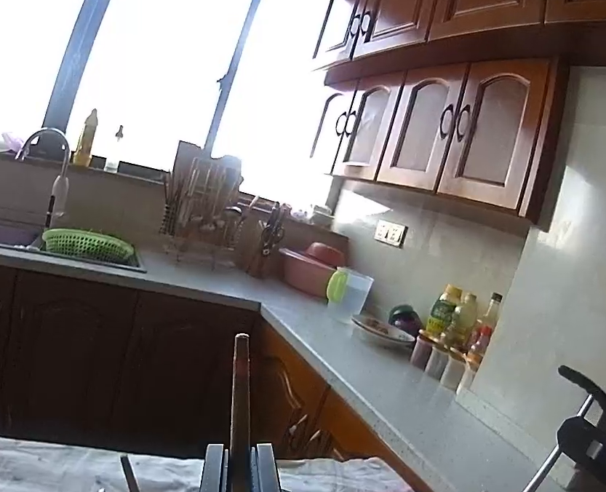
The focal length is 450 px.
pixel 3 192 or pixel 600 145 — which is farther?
pixel 3 192

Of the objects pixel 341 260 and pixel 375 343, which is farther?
pixel 341 260

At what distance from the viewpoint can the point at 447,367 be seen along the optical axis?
1.091 m

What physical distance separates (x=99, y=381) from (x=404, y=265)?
44.48 inches

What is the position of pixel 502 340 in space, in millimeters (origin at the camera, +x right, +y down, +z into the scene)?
(468, 195, 956)

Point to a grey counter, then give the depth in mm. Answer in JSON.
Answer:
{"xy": [415, 399], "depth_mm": 894}

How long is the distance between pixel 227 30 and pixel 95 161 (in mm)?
778

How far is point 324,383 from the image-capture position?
0.932 m

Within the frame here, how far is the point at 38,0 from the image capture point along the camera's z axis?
1.350 metres

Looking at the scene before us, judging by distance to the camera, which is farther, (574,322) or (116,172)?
(116,172)

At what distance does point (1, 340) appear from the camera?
98.7cm

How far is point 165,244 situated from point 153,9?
0.984 meters

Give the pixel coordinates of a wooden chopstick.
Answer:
[237, 399]

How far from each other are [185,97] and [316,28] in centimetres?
62.3

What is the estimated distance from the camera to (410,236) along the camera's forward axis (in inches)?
65.56

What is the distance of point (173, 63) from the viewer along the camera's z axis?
1.675 m

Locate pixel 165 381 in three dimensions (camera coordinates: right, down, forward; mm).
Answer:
(-397, 386, 1216)

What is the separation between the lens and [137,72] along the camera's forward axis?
1.615 metres

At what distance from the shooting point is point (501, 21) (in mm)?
917

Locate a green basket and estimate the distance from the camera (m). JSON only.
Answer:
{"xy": [84, 241], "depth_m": 1.169}
